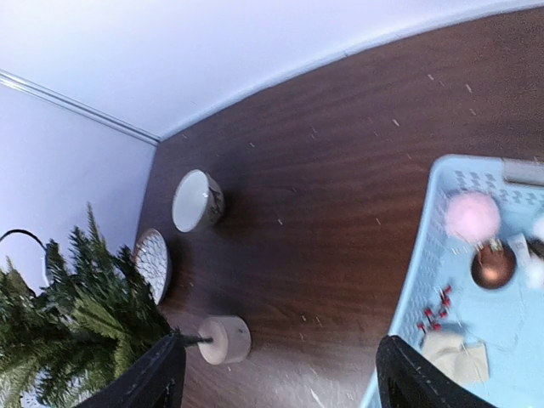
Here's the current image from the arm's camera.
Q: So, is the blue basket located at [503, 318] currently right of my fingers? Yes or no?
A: Yes.
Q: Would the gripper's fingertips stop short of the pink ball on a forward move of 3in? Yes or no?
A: Yes.
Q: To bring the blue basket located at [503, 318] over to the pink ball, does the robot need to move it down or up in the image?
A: up
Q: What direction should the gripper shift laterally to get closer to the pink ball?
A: right
